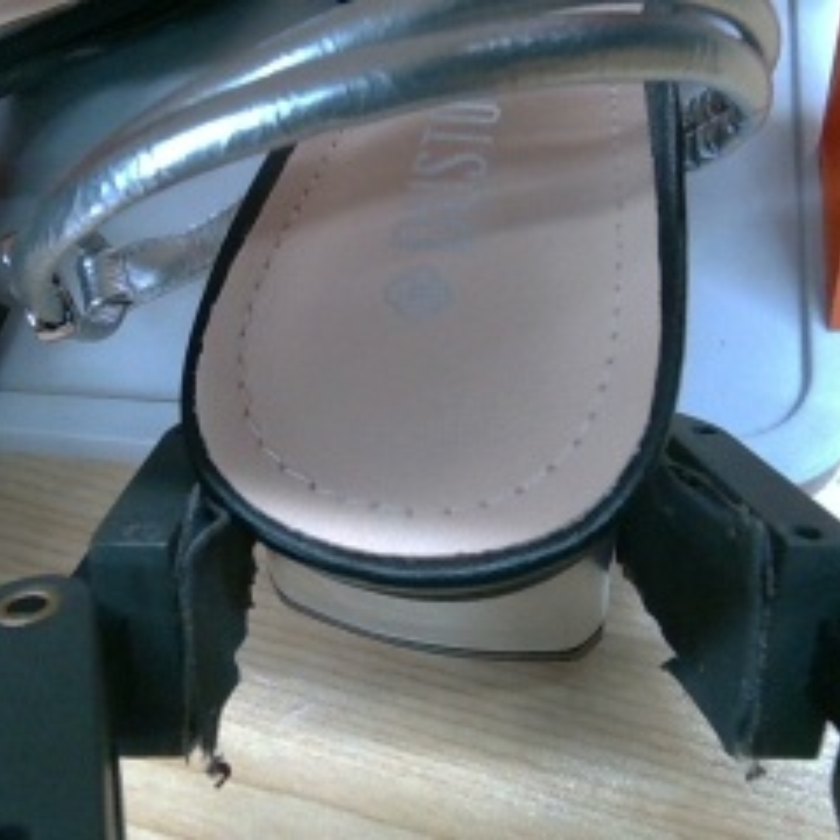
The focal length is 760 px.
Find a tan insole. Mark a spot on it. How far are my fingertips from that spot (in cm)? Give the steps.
Where the fingertips would meet: pixel (432, 463), depth ≈ 11.2 cm
Tan insole: pixel (428, 372), depth ≈ 8.0 cm
Forward = object depth - fingertip depth = 8.0 - 11.2 = -3.2 cm
Right of the fingertips ≈ -0.3 cm
Down from the fingertips ≈ -1.1 cm
Total distance = √(forward² + right² + down²) = √((-3.2)² + (-0.3)² + (-1.1)²) = 3.4 cm
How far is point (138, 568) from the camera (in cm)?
6.8
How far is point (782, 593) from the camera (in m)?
0.067
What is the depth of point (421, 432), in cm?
7.7
